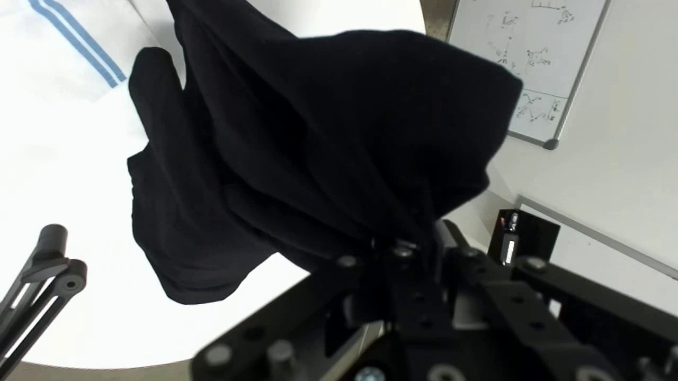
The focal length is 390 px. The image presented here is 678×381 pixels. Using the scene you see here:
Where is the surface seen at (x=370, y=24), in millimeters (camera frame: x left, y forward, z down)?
(-51, 667, -288)

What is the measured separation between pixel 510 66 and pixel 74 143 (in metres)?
1.362

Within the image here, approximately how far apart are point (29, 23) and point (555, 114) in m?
1.357

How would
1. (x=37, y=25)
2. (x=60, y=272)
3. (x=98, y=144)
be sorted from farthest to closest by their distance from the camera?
1. (x=98, y=144)
2. (x=37, y=25)
3. (x=60, y=272)

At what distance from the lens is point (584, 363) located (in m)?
0.075

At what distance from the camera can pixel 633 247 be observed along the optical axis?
1.123 meters

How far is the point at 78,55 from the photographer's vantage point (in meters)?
0.471

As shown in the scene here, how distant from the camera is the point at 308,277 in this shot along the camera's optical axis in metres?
0.115

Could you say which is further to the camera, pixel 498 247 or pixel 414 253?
pixel 498 247

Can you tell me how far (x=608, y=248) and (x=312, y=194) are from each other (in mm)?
1310

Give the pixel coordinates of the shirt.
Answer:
[296,138]

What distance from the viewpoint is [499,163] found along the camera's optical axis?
1478 millimetres

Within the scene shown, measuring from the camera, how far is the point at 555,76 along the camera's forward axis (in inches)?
50.00

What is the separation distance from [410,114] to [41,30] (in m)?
0.495

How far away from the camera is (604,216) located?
118.4 cm

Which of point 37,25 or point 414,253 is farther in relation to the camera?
point 37,25

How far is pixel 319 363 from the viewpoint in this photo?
0.346ft

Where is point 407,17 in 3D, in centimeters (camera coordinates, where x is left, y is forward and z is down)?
(-11.9, 69.4, -31.1)
